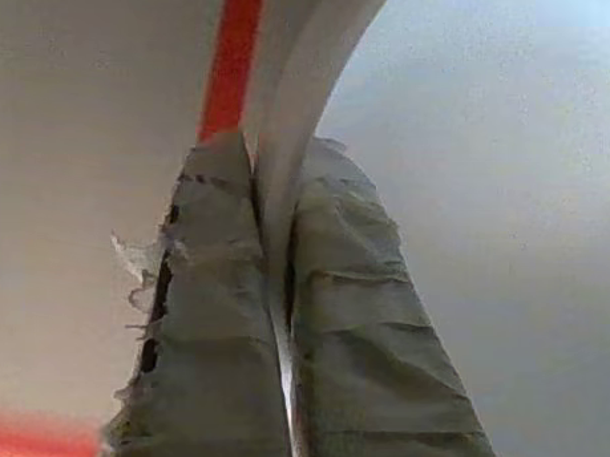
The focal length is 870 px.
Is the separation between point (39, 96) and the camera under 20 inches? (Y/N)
Y
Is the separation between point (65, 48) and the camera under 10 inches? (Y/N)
Y
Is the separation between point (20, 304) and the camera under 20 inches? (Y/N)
Y
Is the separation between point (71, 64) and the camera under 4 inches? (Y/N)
N
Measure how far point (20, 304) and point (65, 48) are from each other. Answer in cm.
around 6.7 centimeters
